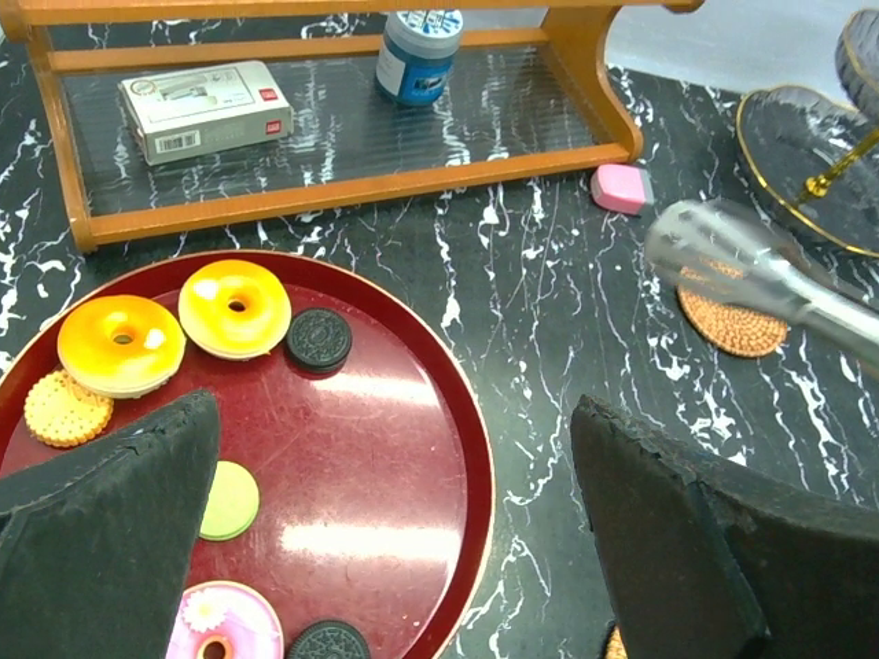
How much more forward travel do the fingers need to be level with the green disc (mm)? Leave out the unit. -> 66
I need to know whether the blue can is less than 220 mm from the hand's fingertips. (yes/no) -> No
How far forward is the orange cookie at [67, 411], measured from the fingertips along where the gripper points (mm)? Leave out the unit. -> 104
How far is the green disc laterally from where the fingertips are (mm)? -> left 97
What side-to-side motion aligns the claw with the orange cookie at [67, 411] (mm)? -> left 194
What's the lateral misalignment of the pink donut relative to the jaws (mm)? -> left 86
